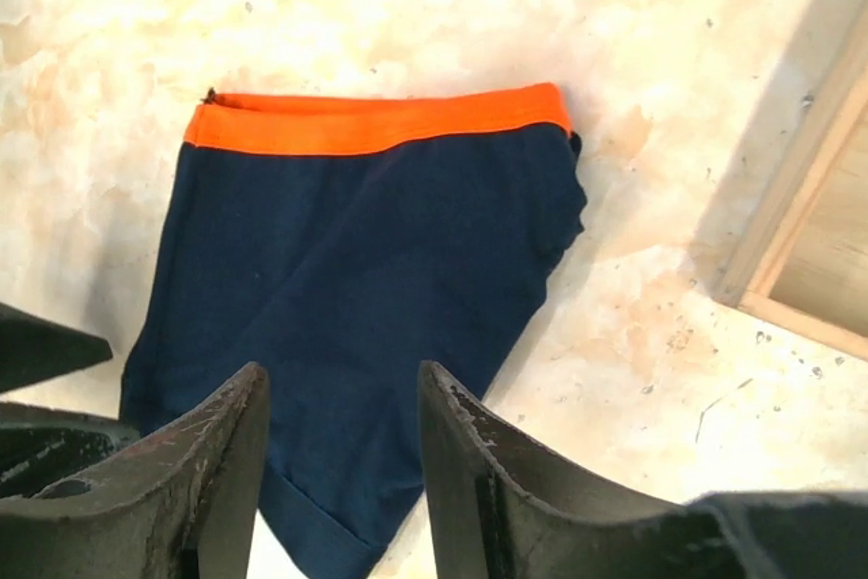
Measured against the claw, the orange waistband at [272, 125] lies left.
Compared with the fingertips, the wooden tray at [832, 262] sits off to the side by 167 millimetres to the right.
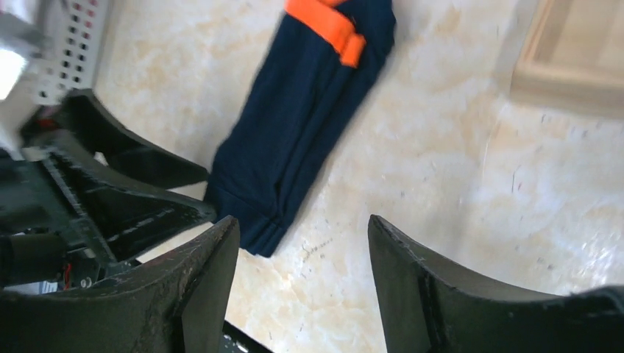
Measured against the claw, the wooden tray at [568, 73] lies right.
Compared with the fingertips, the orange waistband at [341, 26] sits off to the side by 24 millimetres to the right.
